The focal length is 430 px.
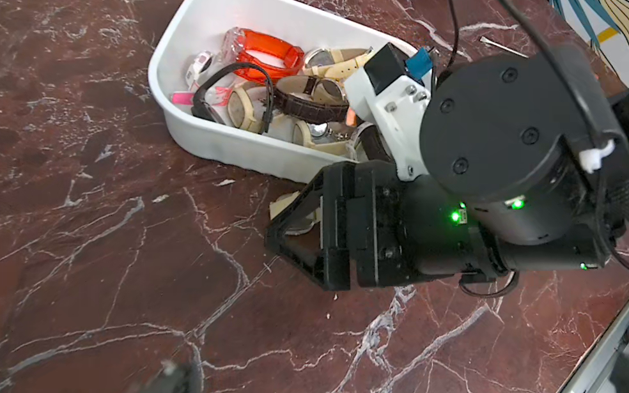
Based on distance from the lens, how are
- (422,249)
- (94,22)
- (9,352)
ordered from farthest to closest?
(94,22)
(9,352)
(422,249)

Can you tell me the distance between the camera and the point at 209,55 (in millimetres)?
410

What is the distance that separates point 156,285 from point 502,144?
0.925ft

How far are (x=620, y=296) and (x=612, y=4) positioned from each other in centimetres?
49.1

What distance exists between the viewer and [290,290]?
365 millimetres

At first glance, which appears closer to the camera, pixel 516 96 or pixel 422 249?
pixel 516 96

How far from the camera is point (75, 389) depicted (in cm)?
31.6

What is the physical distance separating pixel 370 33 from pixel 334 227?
25.9 centimetres

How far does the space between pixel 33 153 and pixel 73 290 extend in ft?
0.360

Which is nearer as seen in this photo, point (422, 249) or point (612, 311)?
point (422, 249)

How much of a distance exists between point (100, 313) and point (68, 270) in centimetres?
3.7

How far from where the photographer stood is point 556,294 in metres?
0.410

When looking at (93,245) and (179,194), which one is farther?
(179,194)

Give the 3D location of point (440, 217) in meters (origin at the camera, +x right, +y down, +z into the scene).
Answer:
(0.069, 0.011, 0.228)

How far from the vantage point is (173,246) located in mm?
365

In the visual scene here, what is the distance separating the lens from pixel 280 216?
29.6cm

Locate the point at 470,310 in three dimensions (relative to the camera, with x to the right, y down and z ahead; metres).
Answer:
(0.144, 0.097, 0.386)

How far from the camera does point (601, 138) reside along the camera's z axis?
125mm

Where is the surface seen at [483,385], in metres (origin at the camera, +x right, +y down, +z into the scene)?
(0.144, 0.148, 0.360)

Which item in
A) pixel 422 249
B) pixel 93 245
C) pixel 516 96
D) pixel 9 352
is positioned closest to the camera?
pixel 516 96

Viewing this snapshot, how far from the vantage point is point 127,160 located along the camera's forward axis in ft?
1.274

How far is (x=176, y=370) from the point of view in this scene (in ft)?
0.329

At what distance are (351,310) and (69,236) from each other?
0.212m
